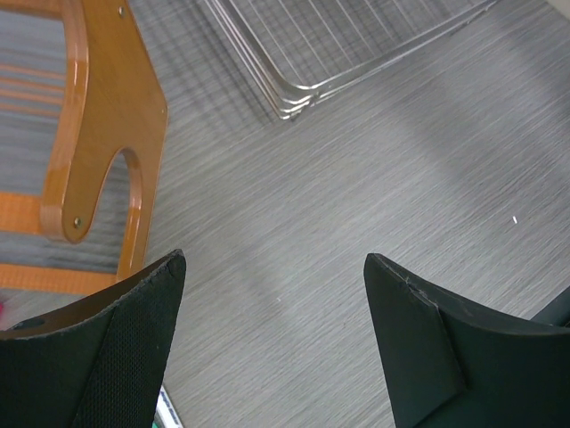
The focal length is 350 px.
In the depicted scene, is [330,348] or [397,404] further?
[330,348]

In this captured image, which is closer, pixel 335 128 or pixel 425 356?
pixel 425 356

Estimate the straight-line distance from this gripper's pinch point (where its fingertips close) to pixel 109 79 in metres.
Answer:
0.147

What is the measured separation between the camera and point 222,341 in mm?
328

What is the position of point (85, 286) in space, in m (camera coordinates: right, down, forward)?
(-0.171, 0.060, 0.296)

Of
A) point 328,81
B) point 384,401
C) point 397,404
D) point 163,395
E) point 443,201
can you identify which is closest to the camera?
point 397,404

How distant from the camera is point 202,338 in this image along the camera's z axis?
0.326 metres

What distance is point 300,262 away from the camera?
0.351 meters

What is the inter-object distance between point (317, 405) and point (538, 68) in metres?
0.476

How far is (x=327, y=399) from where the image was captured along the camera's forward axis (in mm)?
334

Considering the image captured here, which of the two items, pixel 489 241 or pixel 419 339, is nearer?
pixel 419 339

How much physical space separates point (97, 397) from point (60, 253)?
291 mm

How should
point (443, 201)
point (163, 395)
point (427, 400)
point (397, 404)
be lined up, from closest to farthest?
point (427, 400) → point (397, 404) → point (163, 395) → point (443, 201)

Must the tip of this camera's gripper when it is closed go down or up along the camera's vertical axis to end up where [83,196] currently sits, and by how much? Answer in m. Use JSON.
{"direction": "up", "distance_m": 0.029}

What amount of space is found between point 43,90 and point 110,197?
0.418 ft

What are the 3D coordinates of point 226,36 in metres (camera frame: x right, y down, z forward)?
(-0.064, -0.195, 0.376)

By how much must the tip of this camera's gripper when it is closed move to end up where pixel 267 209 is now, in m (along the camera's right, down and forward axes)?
(-0.015, -0.024, 0.205)

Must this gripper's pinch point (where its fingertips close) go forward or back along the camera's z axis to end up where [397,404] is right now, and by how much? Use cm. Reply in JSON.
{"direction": "back", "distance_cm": 3.9}

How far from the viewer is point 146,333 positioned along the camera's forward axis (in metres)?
0.104

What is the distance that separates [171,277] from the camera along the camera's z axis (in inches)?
5.03

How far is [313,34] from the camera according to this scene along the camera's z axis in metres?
0.394

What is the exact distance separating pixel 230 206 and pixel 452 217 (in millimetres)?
242

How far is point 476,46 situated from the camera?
425mm

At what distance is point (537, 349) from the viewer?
0.169 feet

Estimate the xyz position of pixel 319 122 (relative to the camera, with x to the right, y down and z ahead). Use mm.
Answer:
(36, -101, 378)

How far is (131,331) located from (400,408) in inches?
3.28

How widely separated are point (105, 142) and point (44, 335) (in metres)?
0.168
